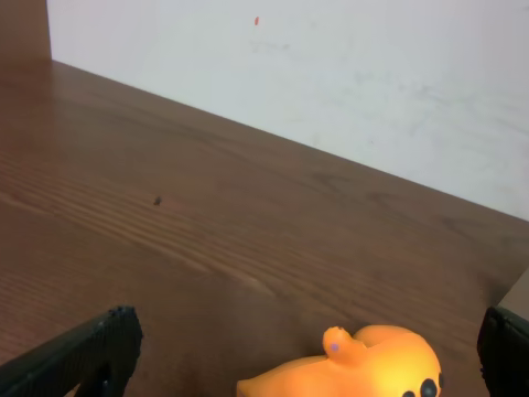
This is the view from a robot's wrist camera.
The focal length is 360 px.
Looking through the wrist camera, the vertical separation between the gripper's forward line and the toy located at (378, 364) is 107 millimeters down.
To be level with the toy located at (378, 364), the gripper must still advance 75 millimeters.
Measured sideways from the fingers, the position of the toy located at (378, 364) is 45 millimeters right.
